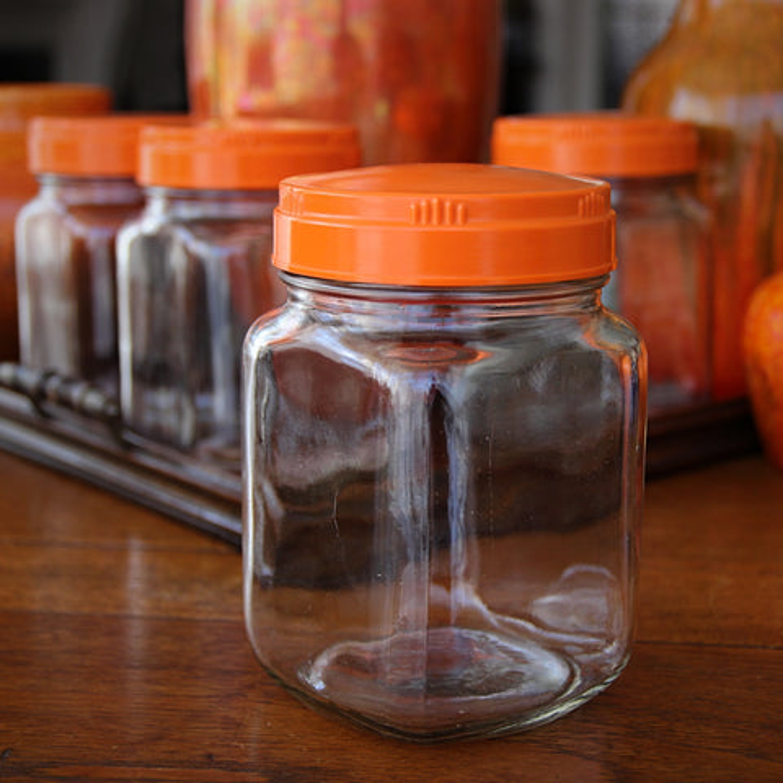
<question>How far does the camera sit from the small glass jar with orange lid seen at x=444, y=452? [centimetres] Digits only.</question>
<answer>51.3</answer>
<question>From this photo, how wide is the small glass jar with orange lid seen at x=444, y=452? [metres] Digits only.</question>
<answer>0.097</answer>
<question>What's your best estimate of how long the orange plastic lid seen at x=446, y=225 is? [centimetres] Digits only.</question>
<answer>7.6</answer>
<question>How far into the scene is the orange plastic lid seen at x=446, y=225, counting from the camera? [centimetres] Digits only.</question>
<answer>45.4</answer>
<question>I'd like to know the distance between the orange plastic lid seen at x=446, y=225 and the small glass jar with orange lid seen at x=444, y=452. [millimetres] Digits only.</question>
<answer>79</answer>
